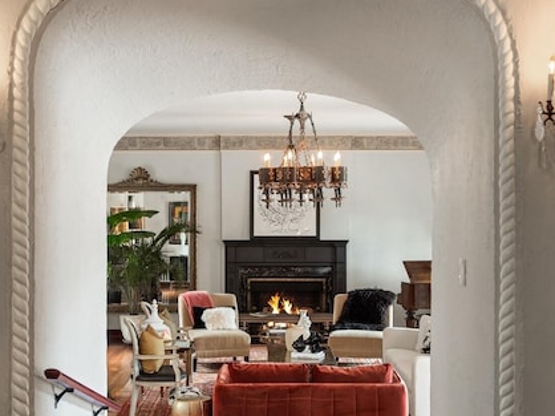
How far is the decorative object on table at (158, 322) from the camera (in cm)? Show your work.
Edge pixels: (145, 301), (165, 341)
Real size: about 40.4 cm
Apparent size = sqrt((165 - 145)^2 + (341 - 301)^2) = 45 px
Focal length: about 880 px
Depth = focal length * real size / apparent size = 880 * 40.4 / 45 = 790.0 cm
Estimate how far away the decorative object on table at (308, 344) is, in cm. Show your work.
Edge pixels: (292, 348), (323, 340)
Real size: about 29.7 cm
Apparent size = sqrt((323 - 292)^2 + (348 - 340)^2) = 32 px
Depth = focal length * real size / apparent size = 880 * 29.7 / 32 = 816.8 cm
